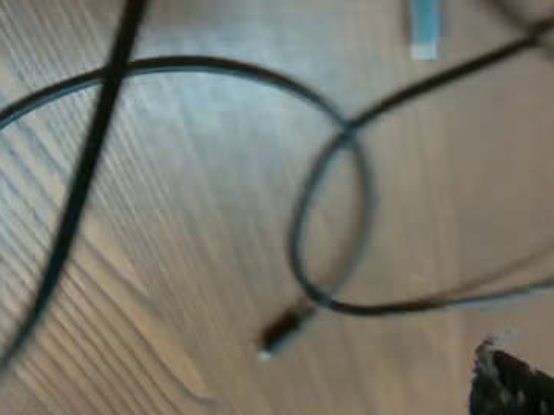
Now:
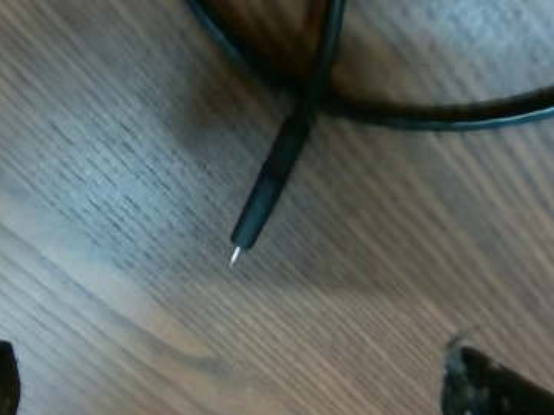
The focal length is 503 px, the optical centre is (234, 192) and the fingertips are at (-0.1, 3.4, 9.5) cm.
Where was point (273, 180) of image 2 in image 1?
[292, 328]
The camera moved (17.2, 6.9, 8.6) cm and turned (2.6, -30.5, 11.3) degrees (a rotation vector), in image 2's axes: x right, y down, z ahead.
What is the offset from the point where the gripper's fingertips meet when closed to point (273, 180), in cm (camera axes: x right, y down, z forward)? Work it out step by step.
Match in image 1: (292, 328)
Lens distortion: small
Without the rotation = (292, 328) rotated by (-2.6, 30.5, -11.3) degrees = (656, 343)
Shift in x = 656 - 273 = 383 px
Pixels from centre = 656 - 234 = 422 px
Depth = (focal length * move right - pixels from centre * move ahead) / shift = (503 * 17.2 - 422 * 8.6) / 383 = (8651.6 - 3629.2) / 383 = 5022.4 / 383 = 13.1 cm
Right of the camera = (x - centre x) * depth / focal length = (273 - 234) * 13.1 / 503 = 1.0 cm
Down from the camera = (y - centre y) * depth / focal length = (180 - 192) * 13.1 / 503 = -0.3 cm
From the fingertips = (right, down, depth) - fingertips = (1.0, -0.3, 13.1) - (-0.1, 3.4, 9.5) = (1.1, -3.7, 3.6) cm
Would closing now pinch that exact spot? no
